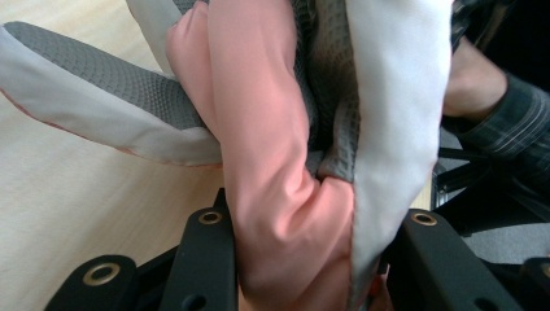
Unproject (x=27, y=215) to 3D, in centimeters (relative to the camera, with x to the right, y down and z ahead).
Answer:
(-11.0, 2.7, 12.4)

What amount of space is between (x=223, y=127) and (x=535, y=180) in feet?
1.167

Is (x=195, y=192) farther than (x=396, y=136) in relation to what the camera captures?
Yes

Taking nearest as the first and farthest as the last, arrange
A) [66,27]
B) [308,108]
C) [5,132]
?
[308,108], [5,132], [66,27]

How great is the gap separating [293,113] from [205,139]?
29 millimetres

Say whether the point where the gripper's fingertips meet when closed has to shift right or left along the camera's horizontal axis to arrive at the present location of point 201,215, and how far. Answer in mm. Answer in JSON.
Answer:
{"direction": "left", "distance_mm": 30}

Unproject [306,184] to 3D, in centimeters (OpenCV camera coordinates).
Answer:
(0.7, 0.7, 6.7)

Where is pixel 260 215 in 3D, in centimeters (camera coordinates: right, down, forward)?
(-0.3, 1.4, 6.6)

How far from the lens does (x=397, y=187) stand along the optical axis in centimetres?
6.5

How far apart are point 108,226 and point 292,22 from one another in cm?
13.0

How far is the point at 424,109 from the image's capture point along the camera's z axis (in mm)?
60

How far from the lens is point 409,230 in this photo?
69mm

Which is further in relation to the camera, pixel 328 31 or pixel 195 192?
pixel 195 192

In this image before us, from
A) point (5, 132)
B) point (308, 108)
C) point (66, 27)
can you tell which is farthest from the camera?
point (66, 27)

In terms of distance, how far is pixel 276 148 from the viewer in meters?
0.065

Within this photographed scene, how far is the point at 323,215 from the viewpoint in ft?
0.211

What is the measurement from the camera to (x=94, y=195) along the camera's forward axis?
0.460 ft

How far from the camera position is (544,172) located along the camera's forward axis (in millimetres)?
275

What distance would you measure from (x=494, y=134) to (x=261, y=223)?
0.961ft

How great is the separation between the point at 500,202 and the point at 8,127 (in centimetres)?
50.5

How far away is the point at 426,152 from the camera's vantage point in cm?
6.3

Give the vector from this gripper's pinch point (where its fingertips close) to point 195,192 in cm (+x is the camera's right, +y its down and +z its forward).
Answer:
(-5.7, 1.4, 5.3)

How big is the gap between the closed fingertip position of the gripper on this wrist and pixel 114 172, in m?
0.101

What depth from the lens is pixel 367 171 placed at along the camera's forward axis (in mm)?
65

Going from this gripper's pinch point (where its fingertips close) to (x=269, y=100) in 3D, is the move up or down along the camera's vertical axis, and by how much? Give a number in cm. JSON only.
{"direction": "up", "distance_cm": 2.0}

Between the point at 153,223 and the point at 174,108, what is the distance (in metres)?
0.093

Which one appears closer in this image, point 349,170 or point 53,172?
point 349,170
